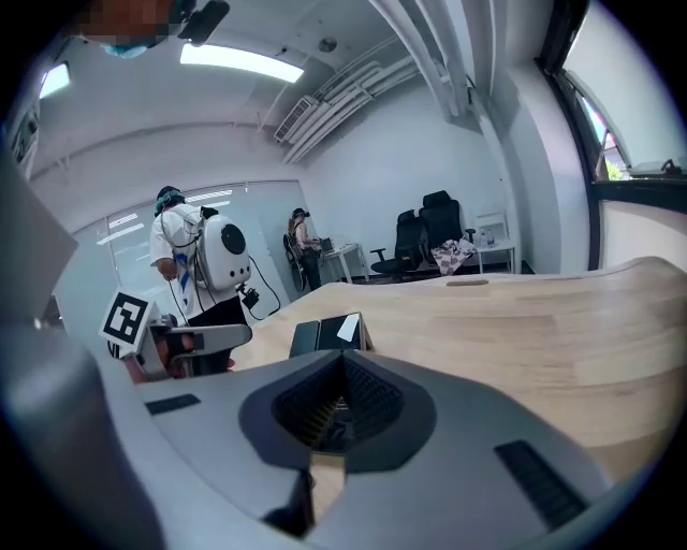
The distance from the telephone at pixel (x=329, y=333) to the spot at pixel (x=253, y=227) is 2.8 m.
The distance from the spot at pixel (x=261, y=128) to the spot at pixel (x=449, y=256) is 3.2 m.
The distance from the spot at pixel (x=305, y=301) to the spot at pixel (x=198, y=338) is 0.6 m.
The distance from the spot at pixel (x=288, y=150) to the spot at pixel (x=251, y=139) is 0.8 m.
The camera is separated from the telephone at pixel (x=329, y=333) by 0.2 m.
